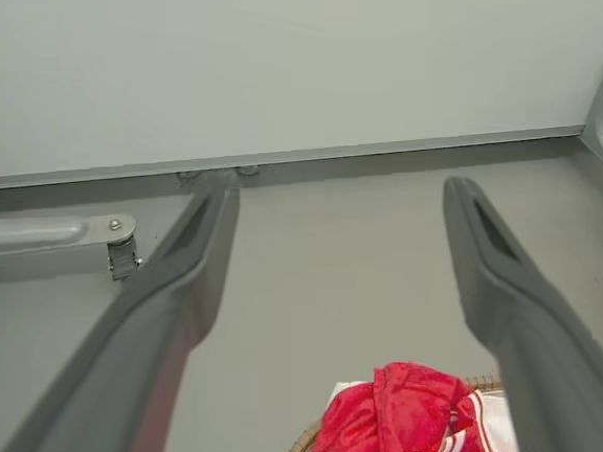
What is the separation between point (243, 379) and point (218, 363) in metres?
0.035

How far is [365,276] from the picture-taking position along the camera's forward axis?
0.678 metres

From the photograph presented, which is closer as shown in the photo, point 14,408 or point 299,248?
point 14,408

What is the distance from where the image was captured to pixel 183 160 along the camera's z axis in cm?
72.6

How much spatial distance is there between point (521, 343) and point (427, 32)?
0.646 meters

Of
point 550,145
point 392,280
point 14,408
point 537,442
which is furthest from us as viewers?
point 550,145

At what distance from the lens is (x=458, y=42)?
2.167 feet

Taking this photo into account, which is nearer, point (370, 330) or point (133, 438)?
point (133, 438)

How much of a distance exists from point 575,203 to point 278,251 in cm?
46.4

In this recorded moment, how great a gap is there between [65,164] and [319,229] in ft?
1.184

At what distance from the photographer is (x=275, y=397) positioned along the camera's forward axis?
1.860 ft

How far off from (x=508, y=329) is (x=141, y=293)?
0.055 meters

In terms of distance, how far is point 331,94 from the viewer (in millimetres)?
688

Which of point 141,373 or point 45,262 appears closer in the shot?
point 141,373

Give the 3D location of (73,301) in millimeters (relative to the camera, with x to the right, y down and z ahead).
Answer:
(-280, 92, 656)

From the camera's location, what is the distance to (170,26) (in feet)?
1.927

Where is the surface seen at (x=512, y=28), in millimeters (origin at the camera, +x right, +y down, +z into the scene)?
(289, -269, 657)

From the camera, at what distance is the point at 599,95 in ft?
2.467

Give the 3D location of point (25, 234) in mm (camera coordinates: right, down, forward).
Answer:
(-324, 10, 616)

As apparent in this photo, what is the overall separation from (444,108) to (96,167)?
50.3 centimetres

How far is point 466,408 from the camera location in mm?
387

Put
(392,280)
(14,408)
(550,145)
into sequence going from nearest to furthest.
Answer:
(14,408)
(392,280)
(550,145)

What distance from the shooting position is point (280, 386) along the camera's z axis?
1.887ft
